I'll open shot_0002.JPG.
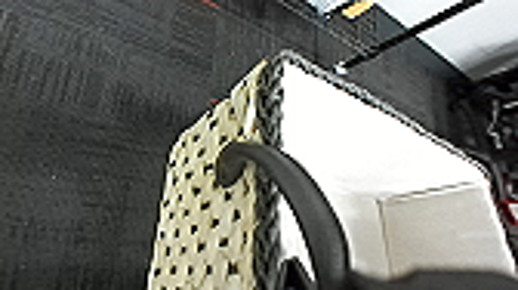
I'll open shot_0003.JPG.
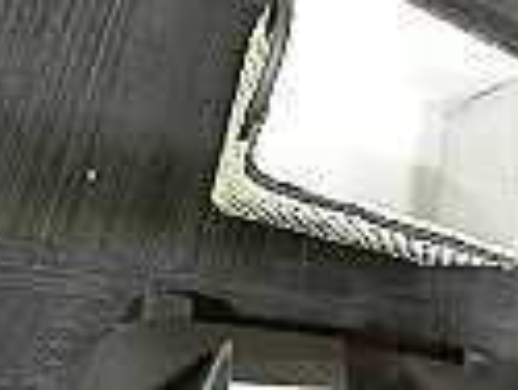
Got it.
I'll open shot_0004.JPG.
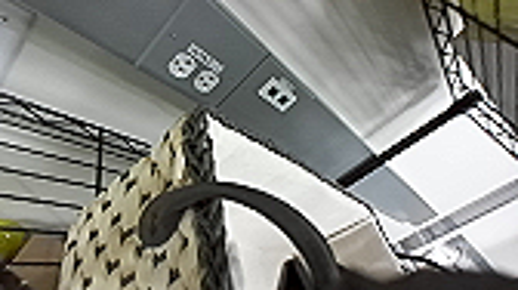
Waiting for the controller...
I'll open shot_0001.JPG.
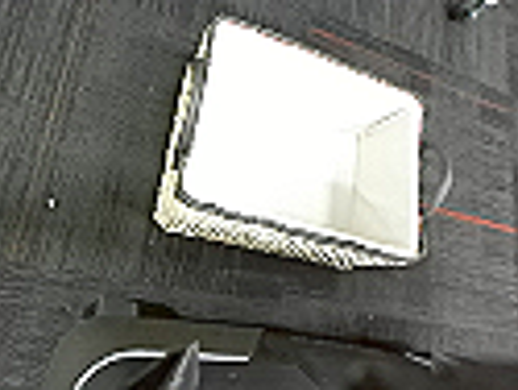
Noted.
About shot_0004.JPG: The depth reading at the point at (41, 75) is 34 centimeters.
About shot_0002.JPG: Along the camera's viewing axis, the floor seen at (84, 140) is 55 centimeters out.
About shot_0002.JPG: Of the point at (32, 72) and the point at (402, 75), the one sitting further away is the point at (402, 75).
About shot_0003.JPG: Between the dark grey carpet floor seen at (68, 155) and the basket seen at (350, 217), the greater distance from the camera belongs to the dark grey carpet floor.
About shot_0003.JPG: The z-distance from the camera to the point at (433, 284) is 61 centimeters.
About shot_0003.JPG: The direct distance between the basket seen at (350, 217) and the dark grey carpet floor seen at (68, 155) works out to 35 centimeters.
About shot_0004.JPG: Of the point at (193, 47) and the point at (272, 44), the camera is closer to the point at (193, 47).
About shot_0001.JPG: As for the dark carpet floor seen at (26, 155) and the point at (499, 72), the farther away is the point at (499, 72).
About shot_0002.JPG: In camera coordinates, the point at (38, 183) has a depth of 49 centimeters.
